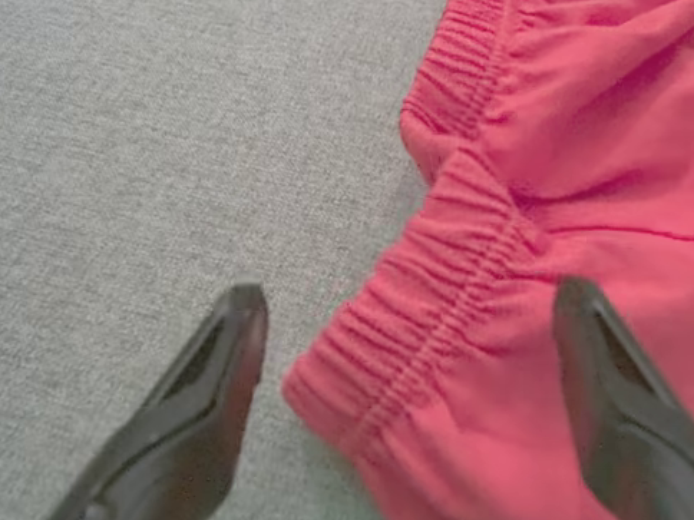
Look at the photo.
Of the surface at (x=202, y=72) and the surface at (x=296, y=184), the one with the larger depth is the surface at (x=202, y=72).
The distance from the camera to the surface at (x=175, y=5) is 0.229 meters.
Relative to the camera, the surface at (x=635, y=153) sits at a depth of 0.153 meters.
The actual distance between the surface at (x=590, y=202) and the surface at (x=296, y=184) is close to 0.070 meters.
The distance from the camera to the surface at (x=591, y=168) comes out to 0.155 meters.
